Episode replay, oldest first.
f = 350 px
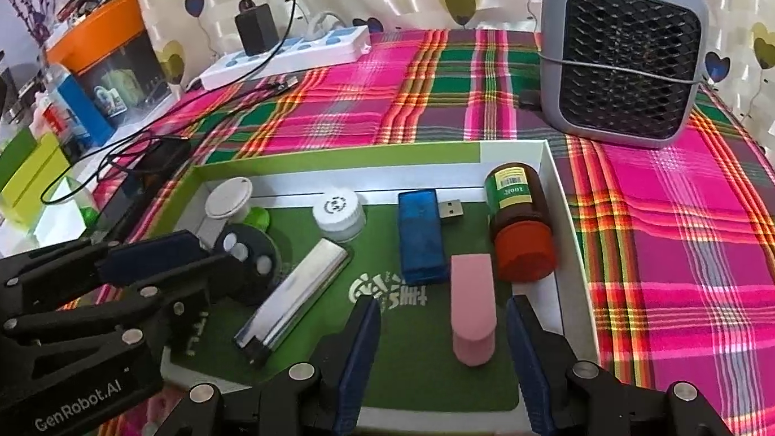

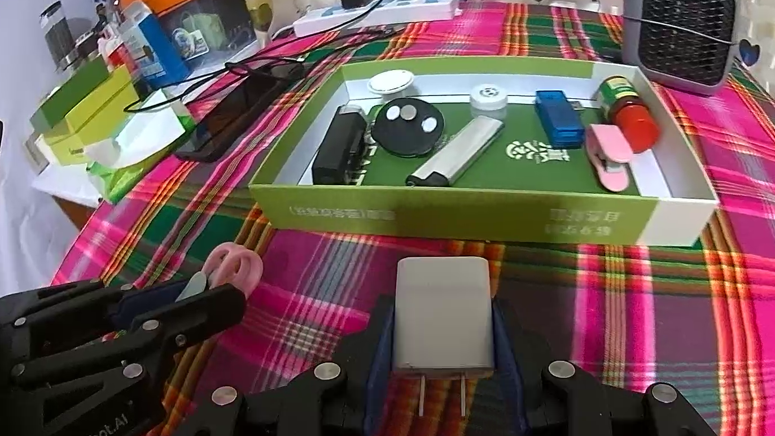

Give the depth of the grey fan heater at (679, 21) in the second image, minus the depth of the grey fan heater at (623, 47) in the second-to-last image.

3.5 centimetres

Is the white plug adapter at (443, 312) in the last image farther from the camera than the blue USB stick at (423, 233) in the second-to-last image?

Nope

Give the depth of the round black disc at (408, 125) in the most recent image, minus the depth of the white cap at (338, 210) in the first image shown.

3.2 centimetres

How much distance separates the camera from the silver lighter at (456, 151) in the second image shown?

20.3 centimetres

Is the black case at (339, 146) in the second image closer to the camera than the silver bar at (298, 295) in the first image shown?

Nope

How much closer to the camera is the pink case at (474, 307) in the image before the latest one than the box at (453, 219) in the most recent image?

2.6 centimetres

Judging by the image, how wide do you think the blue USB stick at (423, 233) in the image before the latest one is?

2.1 centimetres

